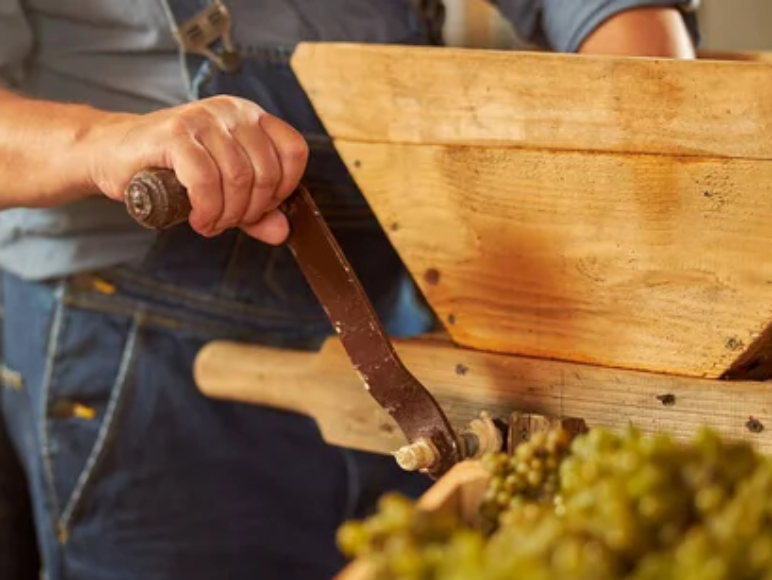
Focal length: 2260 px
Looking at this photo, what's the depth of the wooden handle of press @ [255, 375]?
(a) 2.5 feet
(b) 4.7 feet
b
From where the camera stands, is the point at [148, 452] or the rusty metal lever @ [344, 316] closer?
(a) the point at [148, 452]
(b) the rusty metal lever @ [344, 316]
b
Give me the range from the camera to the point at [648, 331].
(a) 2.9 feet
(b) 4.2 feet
b
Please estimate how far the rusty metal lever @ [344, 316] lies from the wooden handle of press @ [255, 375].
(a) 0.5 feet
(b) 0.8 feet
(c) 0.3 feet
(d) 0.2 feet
a
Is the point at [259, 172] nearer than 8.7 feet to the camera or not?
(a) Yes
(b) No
a
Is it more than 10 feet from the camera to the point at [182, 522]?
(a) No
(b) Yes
a
